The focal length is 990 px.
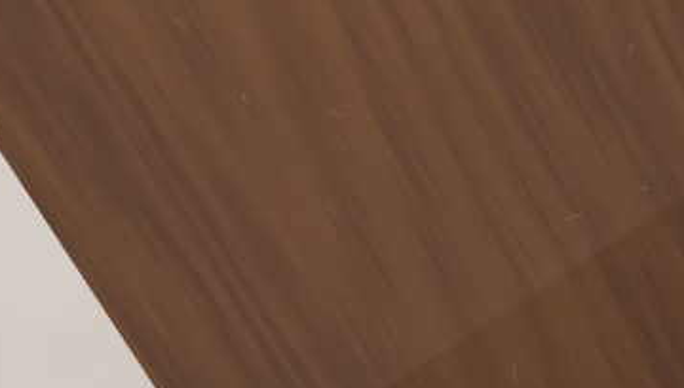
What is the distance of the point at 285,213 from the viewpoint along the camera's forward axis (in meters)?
0.25

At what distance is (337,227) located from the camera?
0.25 metres

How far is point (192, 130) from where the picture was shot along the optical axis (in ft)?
0.80

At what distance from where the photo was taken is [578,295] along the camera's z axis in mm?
254

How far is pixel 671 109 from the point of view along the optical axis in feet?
0.79
